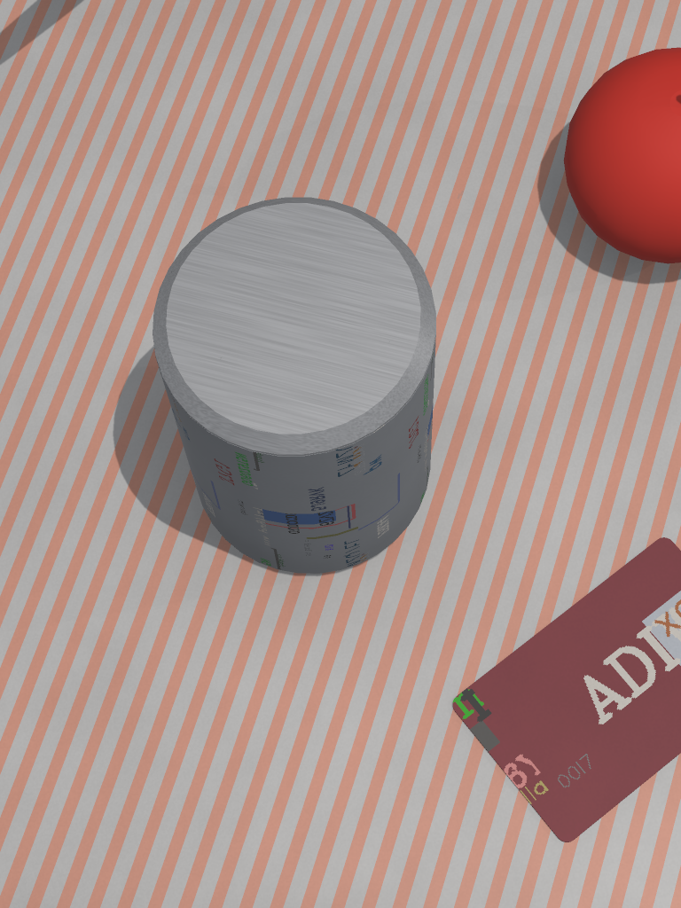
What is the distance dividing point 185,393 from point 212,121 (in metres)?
0.183

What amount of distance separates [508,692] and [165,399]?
0.473 feet

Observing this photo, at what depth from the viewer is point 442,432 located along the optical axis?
22.48 inches

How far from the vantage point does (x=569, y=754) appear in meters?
0.532

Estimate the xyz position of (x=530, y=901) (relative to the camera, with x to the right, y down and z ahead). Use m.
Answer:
(0.055, 0.129, 0.518)

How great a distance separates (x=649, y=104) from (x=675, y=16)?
0.097 metres

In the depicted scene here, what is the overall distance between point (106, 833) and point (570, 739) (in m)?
0.139

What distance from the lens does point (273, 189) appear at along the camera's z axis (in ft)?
1.982

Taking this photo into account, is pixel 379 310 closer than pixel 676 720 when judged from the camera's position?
Yes

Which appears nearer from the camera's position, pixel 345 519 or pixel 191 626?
pixel 345 519

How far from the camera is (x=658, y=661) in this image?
0.542 m

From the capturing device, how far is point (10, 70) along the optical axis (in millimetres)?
624

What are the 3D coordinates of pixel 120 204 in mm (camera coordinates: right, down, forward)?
(-74, -84, 604)

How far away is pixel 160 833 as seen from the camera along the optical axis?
20.82 inches

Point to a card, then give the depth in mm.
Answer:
[590, 696], 538 mm

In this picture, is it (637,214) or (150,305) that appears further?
(150,305)

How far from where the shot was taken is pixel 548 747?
0.533 meters

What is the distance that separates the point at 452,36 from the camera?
0.623m
